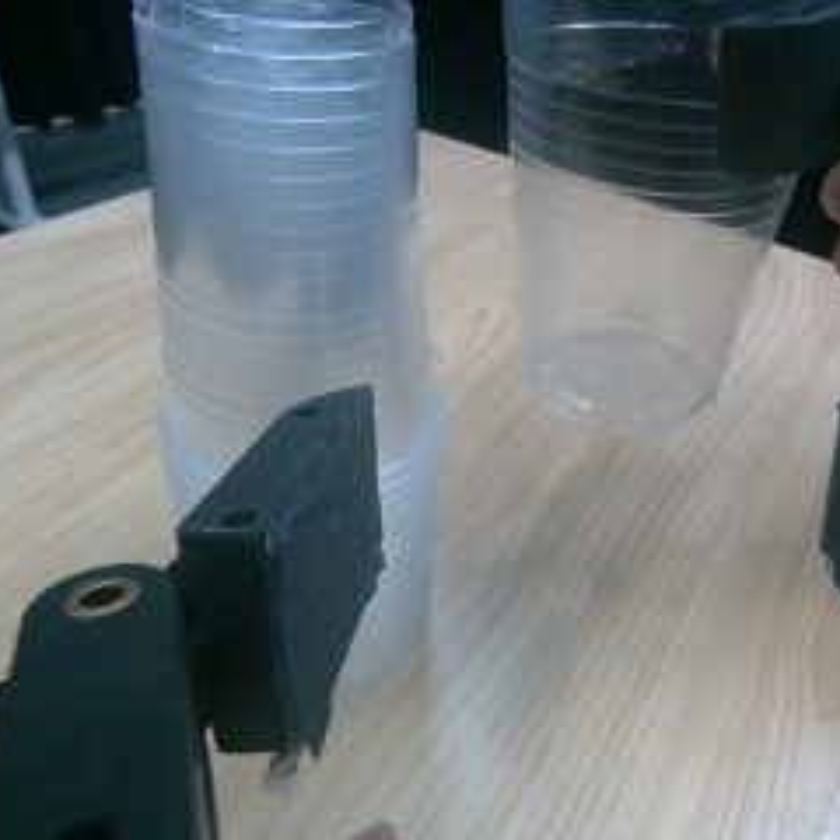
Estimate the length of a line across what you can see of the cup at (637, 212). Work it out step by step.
Real size ≈ 5.4 cm
Opposite edges: (515, 219), (784, 204)
Size in the image = √((784 − 515)² + (219 − 204)²) = 269 px
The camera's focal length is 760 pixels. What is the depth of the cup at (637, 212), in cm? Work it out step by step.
Depth = focal length × real size ÷ size in the image = 760 × 5.4 ÷ 269 = 15.3 cm
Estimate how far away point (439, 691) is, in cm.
23.6
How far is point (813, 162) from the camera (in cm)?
12.0
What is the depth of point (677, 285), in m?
0.152
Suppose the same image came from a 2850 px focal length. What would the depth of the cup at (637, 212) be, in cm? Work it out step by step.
Depth = focal length × real size ÷ size in the image = 2850 × 5.4 ÷ 269 = 57.2 cm
